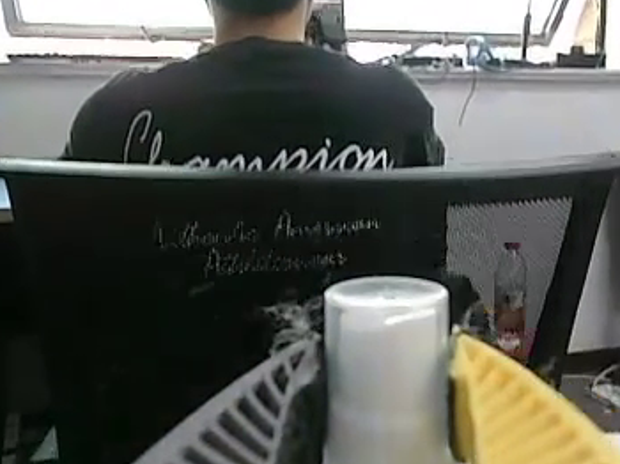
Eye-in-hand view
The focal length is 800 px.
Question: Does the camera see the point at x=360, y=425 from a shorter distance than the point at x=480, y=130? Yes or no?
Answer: Yes.

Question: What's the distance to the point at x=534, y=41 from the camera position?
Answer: 1.934 meters.

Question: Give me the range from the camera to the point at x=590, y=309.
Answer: 2.097 meters.

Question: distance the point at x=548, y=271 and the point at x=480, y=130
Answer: 1.315 meters.

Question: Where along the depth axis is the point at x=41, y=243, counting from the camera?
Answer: 0.582 meters.

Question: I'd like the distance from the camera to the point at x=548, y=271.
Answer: 0.651 meters.

